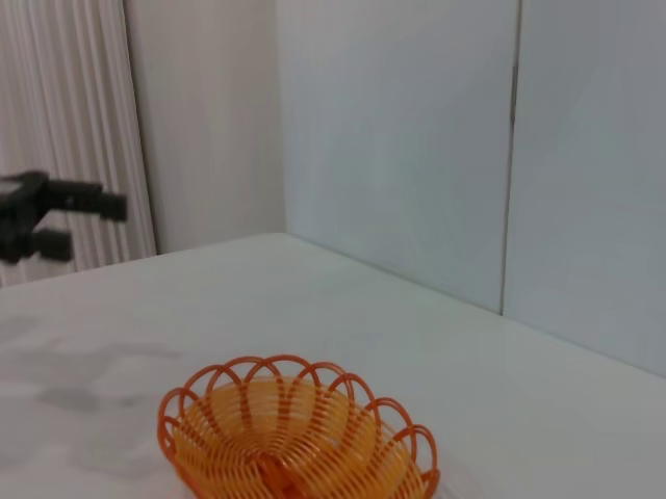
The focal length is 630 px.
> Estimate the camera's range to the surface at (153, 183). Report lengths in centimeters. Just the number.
184.9
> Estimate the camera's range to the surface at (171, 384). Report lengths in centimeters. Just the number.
52.7
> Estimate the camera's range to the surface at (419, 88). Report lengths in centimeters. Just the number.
69.3
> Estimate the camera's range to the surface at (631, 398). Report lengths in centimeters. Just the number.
51.0
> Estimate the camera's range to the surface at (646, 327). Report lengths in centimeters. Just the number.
54.8
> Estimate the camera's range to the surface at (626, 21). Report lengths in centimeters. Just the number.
50.8
